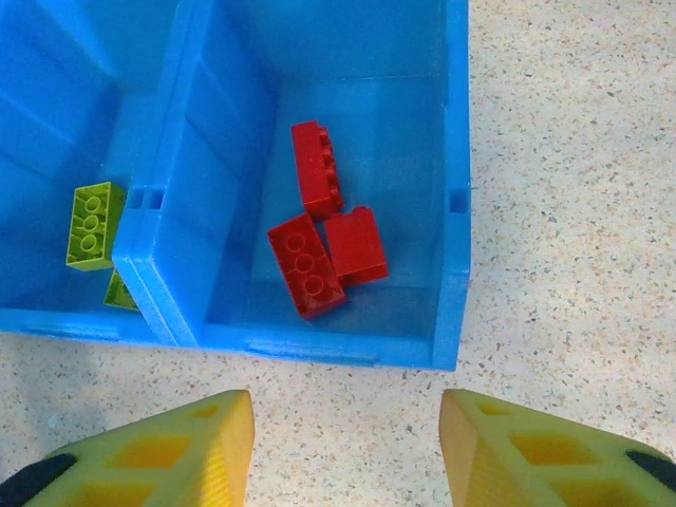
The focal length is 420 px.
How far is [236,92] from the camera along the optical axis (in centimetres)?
26.5

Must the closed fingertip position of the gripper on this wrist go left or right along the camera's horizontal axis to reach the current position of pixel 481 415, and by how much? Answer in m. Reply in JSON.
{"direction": "right", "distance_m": 0.025}

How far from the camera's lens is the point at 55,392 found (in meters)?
0.30

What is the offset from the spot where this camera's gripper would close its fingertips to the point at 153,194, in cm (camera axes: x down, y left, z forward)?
(-6.5, 9.2, 10.7)

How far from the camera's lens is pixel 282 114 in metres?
0.33

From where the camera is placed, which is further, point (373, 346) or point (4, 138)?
point (4, 138)

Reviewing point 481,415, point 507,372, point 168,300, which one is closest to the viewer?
point 481,415

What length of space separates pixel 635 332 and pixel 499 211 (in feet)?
0.35

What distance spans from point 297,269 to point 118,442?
0.659 ft

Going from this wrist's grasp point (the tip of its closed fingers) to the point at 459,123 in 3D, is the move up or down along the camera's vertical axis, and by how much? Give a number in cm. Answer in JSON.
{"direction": "up", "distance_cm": 9.4}

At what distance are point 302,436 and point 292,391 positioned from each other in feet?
0.09

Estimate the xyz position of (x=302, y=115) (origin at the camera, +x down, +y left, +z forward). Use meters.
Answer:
(-0.113, 0.029, 0.329)

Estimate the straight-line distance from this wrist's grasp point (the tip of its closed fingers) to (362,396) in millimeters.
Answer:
178

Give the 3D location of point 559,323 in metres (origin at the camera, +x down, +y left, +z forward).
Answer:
(0.041, -0.136, 0.254)

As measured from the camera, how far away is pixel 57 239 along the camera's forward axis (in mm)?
308

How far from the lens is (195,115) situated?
0.728 feet

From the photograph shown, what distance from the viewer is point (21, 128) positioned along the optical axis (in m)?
0.28

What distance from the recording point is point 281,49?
0.30m

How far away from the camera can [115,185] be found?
1.053 ft

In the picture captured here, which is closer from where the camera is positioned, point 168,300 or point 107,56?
point 168,300

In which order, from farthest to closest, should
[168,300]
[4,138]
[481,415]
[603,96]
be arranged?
[603,96] → [4,138] → [168,300] → [481,415]

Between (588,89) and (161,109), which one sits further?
(588,89)

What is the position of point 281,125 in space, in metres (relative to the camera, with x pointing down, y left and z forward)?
(-0.106, 0.046, 0.330)

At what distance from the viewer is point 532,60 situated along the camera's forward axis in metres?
0.31

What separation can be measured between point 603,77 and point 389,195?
0.18 metres

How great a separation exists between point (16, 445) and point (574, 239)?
413 mm

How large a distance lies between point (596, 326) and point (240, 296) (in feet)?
0.74
